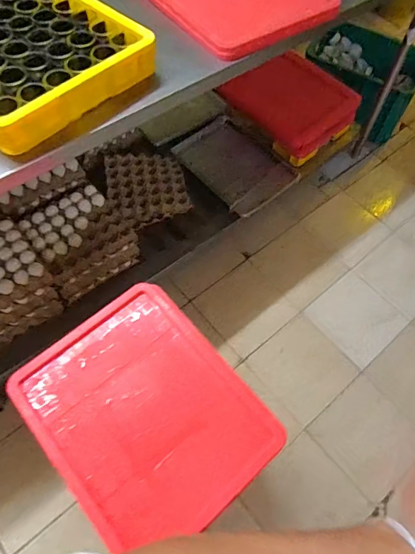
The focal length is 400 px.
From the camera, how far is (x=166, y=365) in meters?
0.844

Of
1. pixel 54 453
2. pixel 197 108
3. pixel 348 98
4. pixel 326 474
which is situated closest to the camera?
pixel 54 453

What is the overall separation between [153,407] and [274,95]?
53.37 inches

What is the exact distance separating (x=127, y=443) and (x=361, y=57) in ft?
7.554

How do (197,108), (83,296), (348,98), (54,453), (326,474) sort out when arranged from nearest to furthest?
(54,453), (326,474), (83,296), (348,98), (197,108)

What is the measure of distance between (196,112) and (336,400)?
54.53 inches

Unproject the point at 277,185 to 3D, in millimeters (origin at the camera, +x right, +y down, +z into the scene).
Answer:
(283, -372, 1622)

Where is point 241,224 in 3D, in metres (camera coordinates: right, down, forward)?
(0.144, -0.221, 1.674)

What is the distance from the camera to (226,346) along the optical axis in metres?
1.495

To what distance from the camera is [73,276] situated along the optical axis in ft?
4.158

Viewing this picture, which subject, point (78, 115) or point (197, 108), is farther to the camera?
point (197, 108)

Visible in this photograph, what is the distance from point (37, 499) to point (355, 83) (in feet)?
8.074

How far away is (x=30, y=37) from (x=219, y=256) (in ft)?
3.377

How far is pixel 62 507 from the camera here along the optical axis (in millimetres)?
1213

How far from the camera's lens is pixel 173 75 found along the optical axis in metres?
0.858

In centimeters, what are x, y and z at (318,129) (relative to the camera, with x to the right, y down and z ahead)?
(46.5, -61.6, 167.9)

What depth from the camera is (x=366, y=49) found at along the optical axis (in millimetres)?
2164

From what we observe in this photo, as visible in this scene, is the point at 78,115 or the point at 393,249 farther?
the point at 393,249

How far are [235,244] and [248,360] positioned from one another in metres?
0.489

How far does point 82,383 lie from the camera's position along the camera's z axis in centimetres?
82.9

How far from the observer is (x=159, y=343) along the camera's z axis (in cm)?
86.2

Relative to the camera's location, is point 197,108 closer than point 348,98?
No

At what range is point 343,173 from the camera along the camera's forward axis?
1.956m
